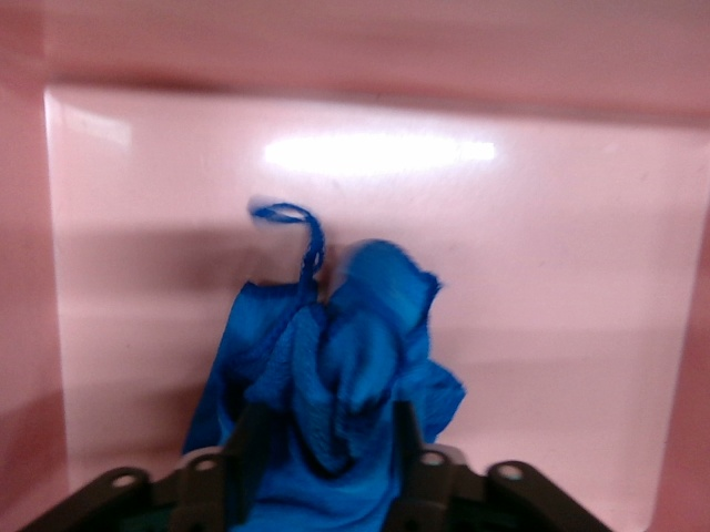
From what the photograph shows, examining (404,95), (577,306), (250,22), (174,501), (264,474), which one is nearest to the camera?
(174,501)

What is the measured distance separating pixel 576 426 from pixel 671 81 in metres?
0.16

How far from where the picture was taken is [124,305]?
18.5 centimetres

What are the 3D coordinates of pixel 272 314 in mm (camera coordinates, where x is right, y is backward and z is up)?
(-36, -179, -19)

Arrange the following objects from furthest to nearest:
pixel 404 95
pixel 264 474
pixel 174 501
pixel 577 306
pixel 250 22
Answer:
pixel 577 306
pixel 404 95
pixel 264 474
pixel 250 22
pixel 174 501

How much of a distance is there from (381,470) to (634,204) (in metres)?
0.16

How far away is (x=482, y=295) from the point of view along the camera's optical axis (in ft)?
0.64

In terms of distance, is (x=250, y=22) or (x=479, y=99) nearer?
(x=250, y=22)

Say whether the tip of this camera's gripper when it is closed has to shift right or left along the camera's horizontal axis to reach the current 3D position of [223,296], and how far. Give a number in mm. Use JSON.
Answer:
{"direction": "left", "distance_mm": 48}

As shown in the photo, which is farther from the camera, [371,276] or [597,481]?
[597,481]

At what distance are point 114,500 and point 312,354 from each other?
72 millimetres

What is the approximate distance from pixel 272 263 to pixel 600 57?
14.3 cm

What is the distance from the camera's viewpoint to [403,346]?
0.15 meters

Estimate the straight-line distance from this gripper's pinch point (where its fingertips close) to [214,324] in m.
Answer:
0.07

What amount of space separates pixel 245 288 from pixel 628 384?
0.19 metres

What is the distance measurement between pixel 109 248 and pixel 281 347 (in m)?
0.09

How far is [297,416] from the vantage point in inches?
5.93

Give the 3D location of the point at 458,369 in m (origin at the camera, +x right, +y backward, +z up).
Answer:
(0.047, -0.201, -0.048)

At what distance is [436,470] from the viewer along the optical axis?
0.11 metres

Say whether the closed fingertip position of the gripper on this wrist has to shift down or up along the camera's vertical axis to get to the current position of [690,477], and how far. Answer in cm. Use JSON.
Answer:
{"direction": "down", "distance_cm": 4.0}

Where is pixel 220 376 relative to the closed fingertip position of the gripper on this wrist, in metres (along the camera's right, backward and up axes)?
(-0.046, -0.012, 0.015)

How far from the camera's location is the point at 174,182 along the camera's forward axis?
17.7 cm

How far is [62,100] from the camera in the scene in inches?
6.62

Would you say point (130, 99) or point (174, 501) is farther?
point (130, 99)

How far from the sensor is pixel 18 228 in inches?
6.57

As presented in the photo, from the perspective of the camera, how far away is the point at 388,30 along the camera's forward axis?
0.13 metres

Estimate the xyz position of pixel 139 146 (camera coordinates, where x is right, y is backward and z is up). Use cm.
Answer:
(-8.9, -17.3, 4.9)
